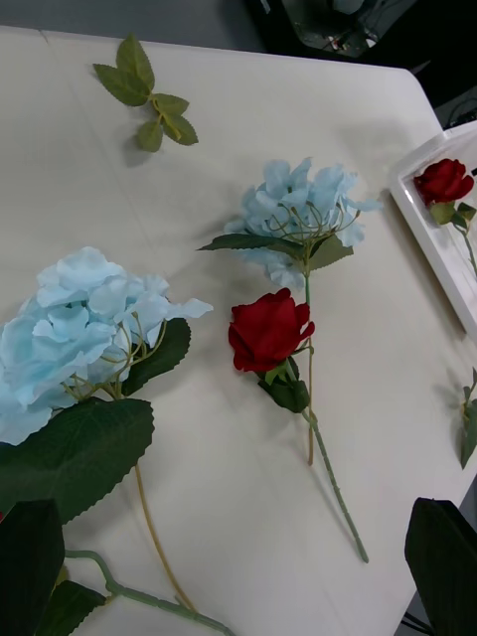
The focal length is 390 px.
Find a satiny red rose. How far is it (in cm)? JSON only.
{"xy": [446, 180], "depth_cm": 68.2}
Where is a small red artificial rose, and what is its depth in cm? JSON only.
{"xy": [267, 332], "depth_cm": 36.1}
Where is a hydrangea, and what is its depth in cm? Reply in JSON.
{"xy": [84, 314], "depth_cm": 24.7}
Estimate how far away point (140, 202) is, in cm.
38.8
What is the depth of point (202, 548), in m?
0.326
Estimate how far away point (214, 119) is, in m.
0.482
